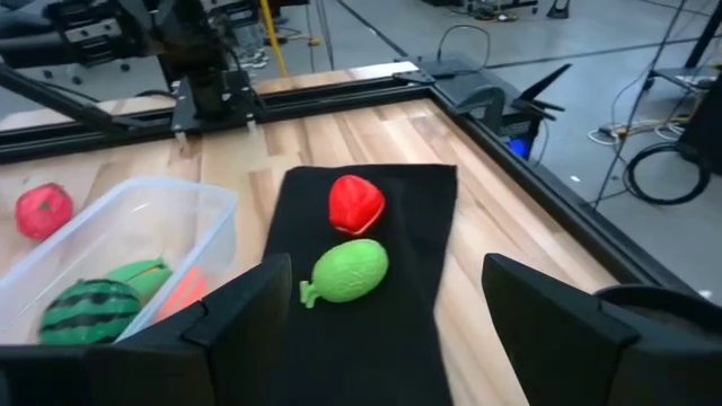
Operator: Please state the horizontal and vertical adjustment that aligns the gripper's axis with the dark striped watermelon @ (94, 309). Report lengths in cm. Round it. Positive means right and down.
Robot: (-19, 9)
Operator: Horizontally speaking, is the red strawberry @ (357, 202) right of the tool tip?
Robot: no
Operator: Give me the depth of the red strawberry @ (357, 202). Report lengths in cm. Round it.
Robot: 37
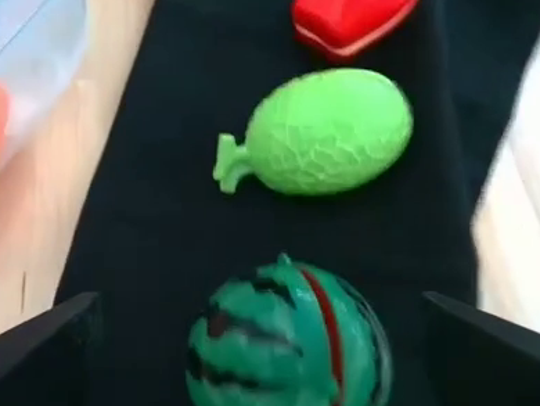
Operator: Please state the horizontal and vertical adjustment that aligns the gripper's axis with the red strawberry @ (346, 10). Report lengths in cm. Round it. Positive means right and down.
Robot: (5, -8)
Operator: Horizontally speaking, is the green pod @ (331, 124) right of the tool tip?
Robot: yes
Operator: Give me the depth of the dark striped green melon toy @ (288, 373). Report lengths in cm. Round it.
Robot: 12
